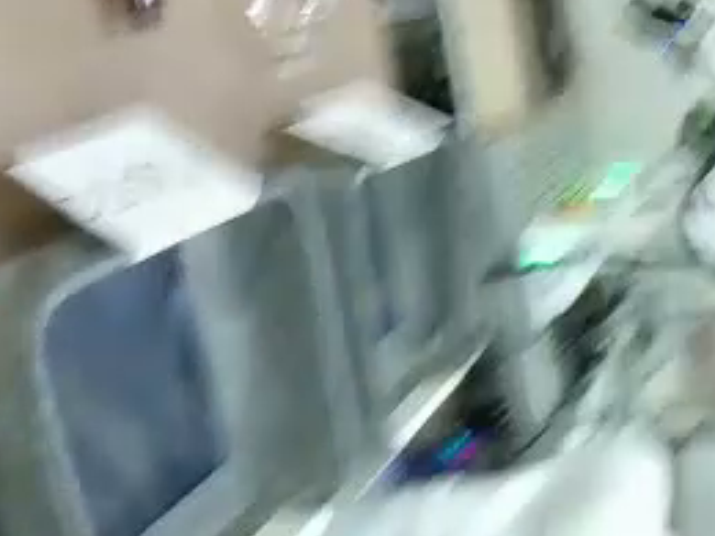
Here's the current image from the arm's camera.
<question>What distance separates pixel x=138, y=325 from the camera?</question>
<answer>60.4 cm</answer>
<question>Order pixel x=488, y=133 and pixel x=138, y=119 by distance to the camera: which is closest?</question>
<answer>Pixel x=138, y=119</answer>
<question>How far into the scene is pixel x=39, y=144, counting from the camera?</question>
<answer>53.1 cm</answer>
<question>When you look at this picture and think about how far things are from the camera, which would you say is nearer, pixel x=180, y=320 or pixel x=78, y=402?</question>
<answer>Pixel x=78, y=402</answer>
<question>What depth does the camera see pixel x=20, y=185 at?</question>
<answer>52.0 cm</answer>
